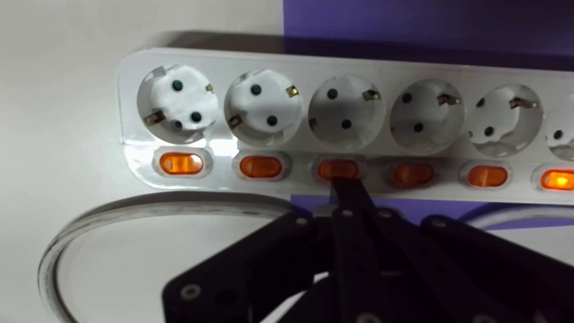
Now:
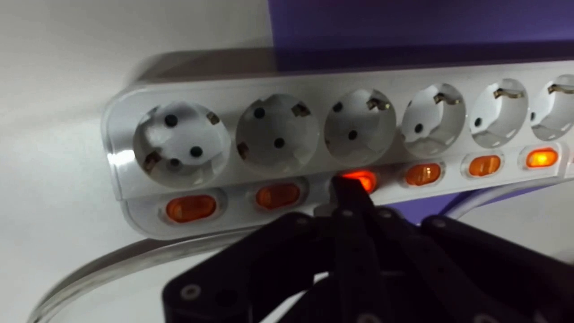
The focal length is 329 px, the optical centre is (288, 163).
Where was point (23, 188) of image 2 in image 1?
[61, 129]
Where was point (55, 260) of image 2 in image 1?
[77, 196]
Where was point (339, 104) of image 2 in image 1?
[333, 91]
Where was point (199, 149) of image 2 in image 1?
[199, 115]
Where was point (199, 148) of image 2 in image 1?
[199, 114]
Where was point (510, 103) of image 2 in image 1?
[524, 115]
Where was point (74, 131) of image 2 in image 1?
[105, 87]
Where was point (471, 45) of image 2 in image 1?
[494, 54]
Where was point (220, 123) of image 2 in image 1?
[214, 91]
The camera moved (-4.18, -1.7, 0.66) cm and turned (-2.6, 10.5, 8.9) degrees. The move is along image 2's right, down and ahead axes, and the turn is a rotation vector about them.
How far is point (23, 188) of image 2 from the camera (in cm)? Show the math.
Same point in image 1: (61, 129)
Lens distortion: small
Without the rotation = (61, 129) rotated by (2.6, -10.5, -8.9) degrees = (-48, 154)
Parallax in x = -48 - 23 = -71 px
Pixels from centre = -48 - 288 = -336 px
Depth = (focal length · move right - pixels from centre · move ahead) / parallax = (329 · (-4.18) - (-336) · 0.66) / (-71) = (-1375.22 - (-221.76)) / (-71) = -1153.46 / (-71) = 16.2 cm
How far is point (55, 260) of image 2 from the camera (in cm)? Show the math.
Same point in image 1: (77, 196)
Lens distortion: small
Without the rotation = (77, 196) rotated by (2.6, -10.5, -8.9) degrees = (-10, 227)
Parallax in x = -10 - 55 = -65 px
Pixels from centre = -10 - 288 = -298 px
Depth = (focal length · move right - pixels from centre · move ahead) / parallax = (329 · (-4.18) - (-298) · 0.66) / (-65) = (-1375.22 - (-196.68)) / (-65) = -1178.54 / (-65) = 18.1 cm
